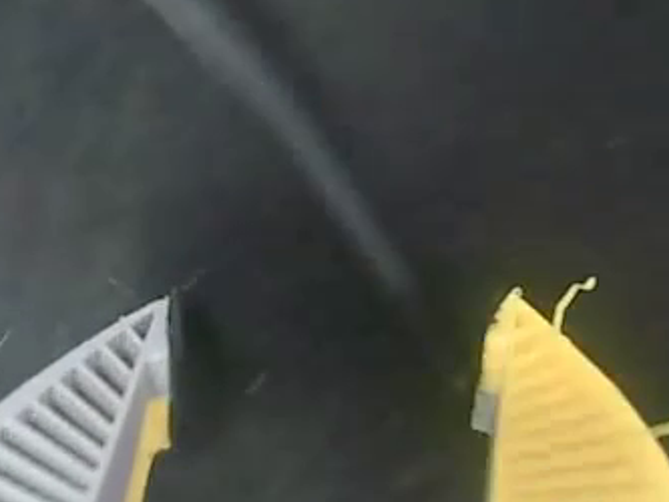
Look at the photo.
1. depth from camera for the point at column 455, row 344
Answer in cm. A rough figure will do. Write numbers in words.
Fourteen centimetres
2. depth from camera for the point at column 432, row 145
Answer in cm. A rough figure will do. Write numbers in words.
Thirteen centimetres
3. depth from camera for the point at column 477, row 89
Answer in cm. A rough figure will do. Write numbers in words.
Thirteen centimetres
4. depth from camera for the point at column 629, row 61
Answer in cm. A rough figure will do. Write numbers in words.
Thirteen centimetres
